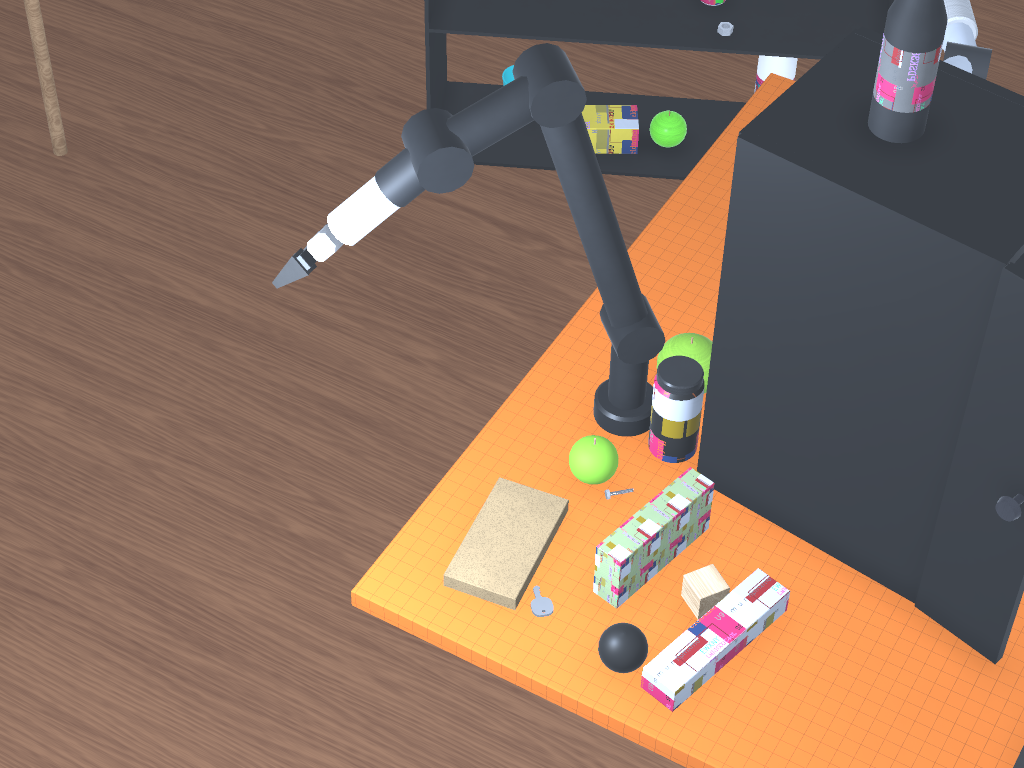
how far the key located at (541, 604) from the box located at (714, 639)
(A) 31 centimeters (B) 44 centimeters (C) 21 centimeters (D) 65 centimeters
(C) 21 centimeters
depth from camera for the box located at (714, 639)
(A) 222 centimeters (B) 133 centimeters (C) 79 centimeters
(A) 222 centimeters
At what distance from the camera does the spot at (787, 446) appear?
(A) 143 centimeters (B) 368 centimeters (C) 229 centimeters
(C) 229 centimeters
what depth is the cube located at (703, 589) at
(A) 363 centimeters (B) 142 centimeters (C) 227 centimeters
(C) 227 centimeters
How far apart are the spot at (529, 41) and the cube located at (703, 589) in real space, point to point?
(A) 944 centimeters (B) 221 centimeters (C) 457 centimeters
(B) 221 centimeters
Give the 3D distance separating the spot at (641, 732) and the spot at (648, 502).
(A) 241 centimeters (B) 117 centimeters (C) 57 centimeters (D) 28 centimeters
(D) 28 centimeters
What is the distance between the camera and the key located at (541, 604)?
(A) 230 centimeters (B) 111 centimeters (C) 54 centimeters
(A) 230 centimeters
